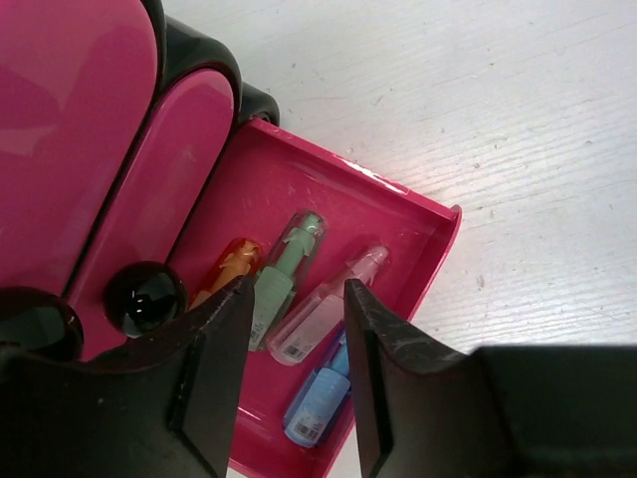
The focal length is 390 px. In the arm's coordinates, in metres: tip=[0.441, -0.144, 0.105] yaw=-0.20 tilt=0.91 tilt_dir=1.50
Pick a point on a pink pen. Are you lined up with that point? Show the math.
Pink pen: at (319, 313)
Going straight down, the gripper lands at: (325, 273)
Offset right in the image ≈ -0.001 m
Offset up in the image ≈ -0.022 m
Image right, in the arm's axes = (cos(yaw), sin(yaw)) = (cos(-0.20), sin(-0.20)) = (0.980, -0.199)
Image up, in the arm's axes = (-sin(yaw), cos(yaw)) = (0.199, 0.980)
Move = offset right × image right + offset up × image up = -0.001 × (0.980, -0.199) + (-0.022) × (0.199, 0.980) = (-0.005, -0.021) m
Target = tip + move = (0.441, -0.144) + (-0.005, -0.021) = (0.436, -0.165) m
Distance to move = √((-0.005)² + (-0.021)²) = 0.022 m
Lined up (within 0.02 m)? 0.022 ≥ 0.02, so no
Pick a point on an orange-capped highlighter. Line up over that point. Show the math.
Orange-capped highlighter: at (240, 259)
Going straight down, the gripper lands at: (325, 273)
Offset right in the image ≈ -0.045 m
Offset up in the image ≈ 0.008 m
Image right, in the arm's axes = (cos(yaw), sin(yaw)) = (cos(-0.20), sin(-0.20)) = (0.980, -0.199)
Image up, in the arm's axes = (-sin(yaw), cos(yaw)) = (0.199, 0.980)
Move = offset right × image right + offset up × image up = -0.045 × (0.980, -0.199) + 0.008 × (0.199, 0.980) = (-0.043, 0.017) m
Target = tip + move = (0.441, -0.144) + (-0.043, 0.017) = (0.398, -0.127) m
Distance to move = √((-0.043)² + 0.017²) = 0.046 m
Lined up to begin with (within 0.02 m)? 0.046 ≥ 0.02, so no
